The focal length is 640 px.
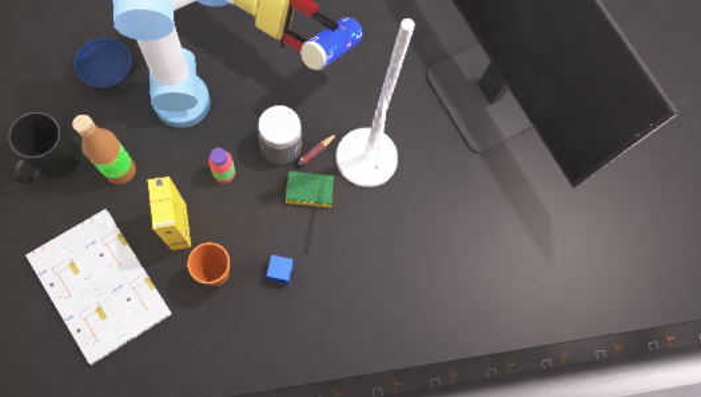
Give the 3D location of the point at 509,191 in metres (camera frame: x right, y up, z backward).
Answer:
(0.330, 0.014, -1.323)

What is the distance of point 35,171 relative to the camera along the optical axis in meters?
1.22

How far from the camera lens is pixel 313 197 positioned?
1254 millimetres

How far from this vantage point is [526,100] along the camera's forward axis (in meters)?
1.21

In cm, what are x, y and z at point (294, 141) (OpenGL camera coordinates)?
(-10.6, 10.8, -121.3)

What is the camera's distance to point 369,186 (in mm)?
1289

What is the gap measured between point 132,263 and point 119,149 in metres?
0.22

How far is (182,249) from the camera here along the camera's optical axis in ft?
4.05

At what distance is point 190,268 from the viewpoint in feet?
3.70

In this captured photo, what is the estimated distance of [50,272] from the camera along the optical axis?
3.893ft

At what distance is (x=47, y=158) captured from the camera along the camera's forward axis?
116.2 cm

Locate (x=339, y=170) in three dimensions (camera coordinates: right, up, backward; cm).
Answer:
(-2.2, 5.6, -129.4)

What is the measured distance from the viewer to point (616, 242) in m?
1.31
